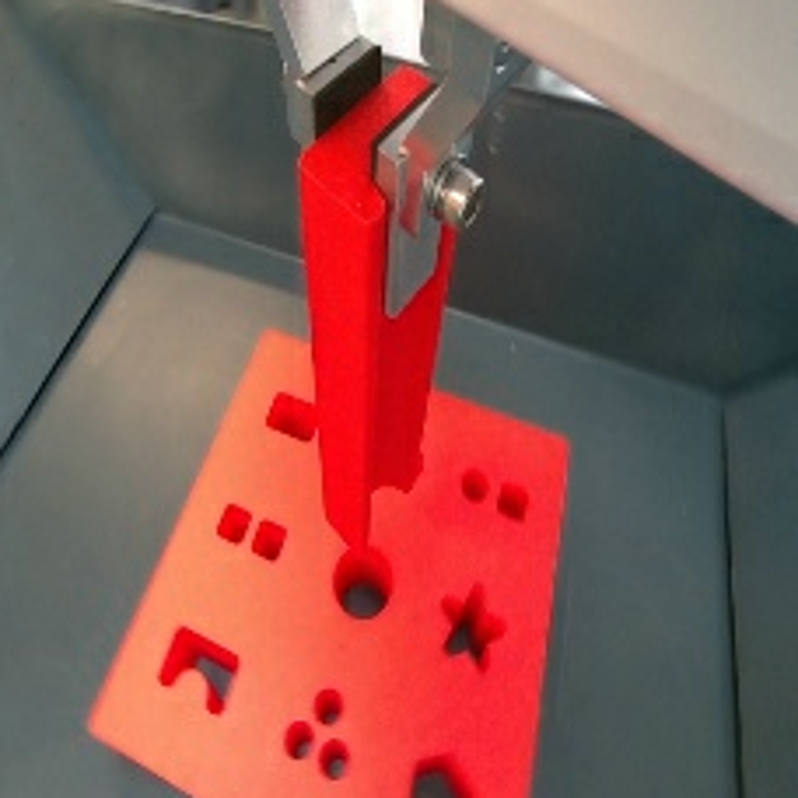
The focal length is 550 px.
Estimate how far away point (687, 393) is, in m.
0.439
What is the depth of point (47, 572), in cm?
38.8
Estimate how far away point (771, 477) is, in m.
0.367
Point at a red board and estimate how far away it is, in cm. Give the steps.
Position in the image: (243, 680)
Edges: (169, 544), (541, 677)
Size in pixels = sqrt((541 - 169)^2 + (677 - 544)^2) = 395 px
Physical size ≈ 22.7 cm
Distance from the camera = focal length * physical size / size in pixels = 550 * 22.7 / 395 = 31.6 cm
